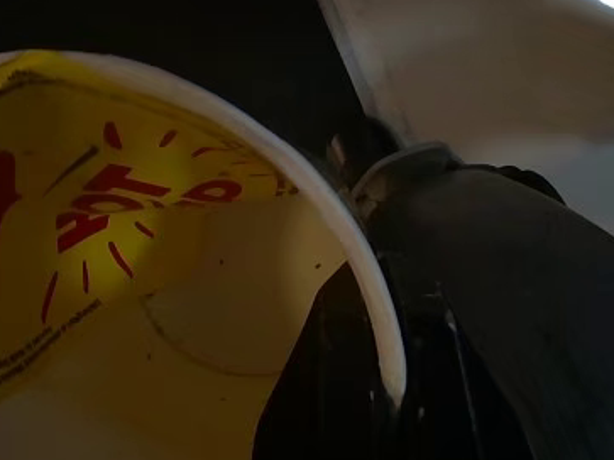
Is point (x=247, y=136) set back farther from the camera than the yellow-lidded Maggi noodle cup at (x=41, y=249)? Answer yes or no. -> no
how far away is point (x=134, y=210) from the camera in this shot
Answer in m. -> Looks like 0.13 m.
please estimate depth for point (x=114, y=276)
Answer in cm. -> 13 cm or so.
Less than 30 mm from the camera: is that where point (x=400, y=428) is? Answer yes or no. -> no
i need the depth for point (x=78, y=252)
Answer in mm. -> Depth: 122 mm.
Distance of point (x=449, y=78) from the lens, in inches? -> Roughly 23 in.
